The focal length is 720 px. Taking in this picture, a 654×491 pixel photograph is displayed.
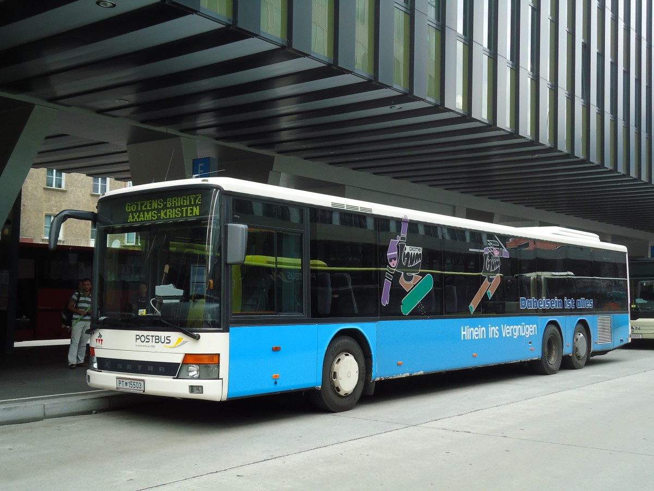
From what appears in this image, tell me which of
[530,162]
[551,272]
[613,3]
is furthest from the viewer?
[613,3]

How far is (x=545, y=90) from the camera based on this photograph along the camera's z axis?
1998 cm

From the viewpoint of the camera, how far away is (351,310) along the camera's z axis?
32.1ft

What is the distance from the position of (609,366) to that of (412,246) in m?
8.06

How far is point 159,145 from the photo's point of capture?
15906mm

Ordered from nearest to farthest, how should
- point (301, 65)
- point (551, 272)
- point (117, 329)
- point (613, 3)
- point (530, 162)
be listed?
point (117, 329) < point (301, 65) < point (551, 272) < point (530, 162) < point (613, 3)

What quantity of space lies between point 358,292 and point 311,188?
11.0 metres

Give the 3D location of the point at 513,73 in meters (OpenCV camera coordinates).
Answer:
(4.81, -4.42, 18.45)

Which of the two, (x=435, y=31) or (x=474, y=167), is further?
(x=474, y=167)

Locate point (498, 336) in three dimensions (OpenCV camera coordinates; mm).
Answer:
(3110, 1641, 12953)

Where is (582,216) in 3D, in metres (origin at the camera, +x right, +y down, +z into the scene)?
(11.48, -1.31, 32.19)

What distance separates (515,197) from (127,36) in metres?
19.1

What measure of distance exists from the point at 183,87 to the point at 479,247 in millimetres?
5855

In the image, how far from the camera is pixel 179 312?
8.13 metres

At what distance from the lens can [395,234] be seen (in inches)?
421

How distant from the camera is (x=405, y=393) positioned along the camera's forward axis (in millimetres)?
11969

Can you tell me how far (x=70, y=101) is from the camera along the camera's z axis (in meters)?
13.1

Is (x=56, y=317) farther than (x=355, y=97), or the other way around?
(x=56, y=317)

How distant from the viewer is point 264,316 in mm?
8484

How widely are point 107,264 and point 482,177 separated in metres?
14.9

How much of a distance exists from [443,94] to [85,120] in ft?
23.6

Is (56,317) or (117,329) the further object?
(56,317)

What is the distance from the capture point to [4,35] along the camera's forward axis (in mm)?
9781
